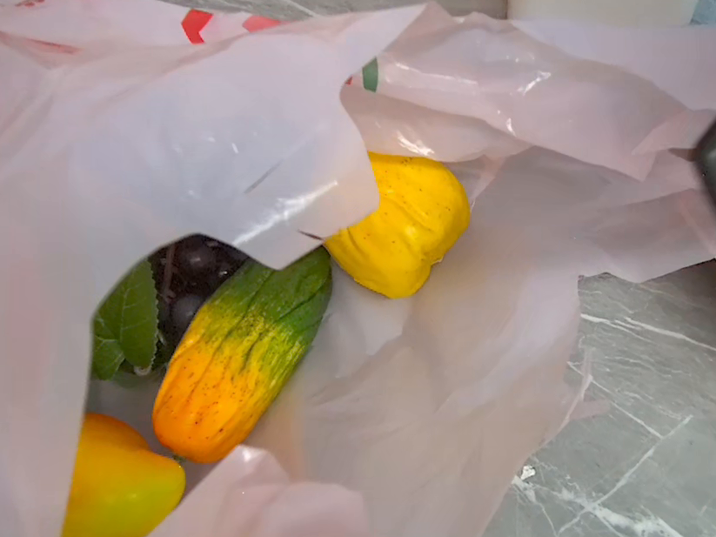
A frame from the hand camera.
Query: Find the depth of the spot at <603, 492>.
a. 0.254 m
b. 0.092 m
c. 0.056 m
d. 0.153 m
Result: a. 0.254 m
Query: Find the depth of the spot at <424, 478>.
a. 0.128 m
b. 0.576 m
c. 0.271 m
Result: c. 0.271 m
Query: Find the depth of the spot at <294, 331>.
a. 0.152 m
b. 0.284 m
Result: b. 0.284 m
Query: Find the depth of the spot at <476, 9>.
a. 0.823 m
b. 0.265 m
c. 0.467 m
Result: c. 0.467 m
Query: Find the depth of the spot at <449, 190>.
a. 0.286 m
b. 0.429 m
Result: a. 0.286 m
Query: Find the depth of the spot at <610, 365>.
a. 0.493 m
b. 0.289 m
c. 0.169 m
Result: b. 0.289 m
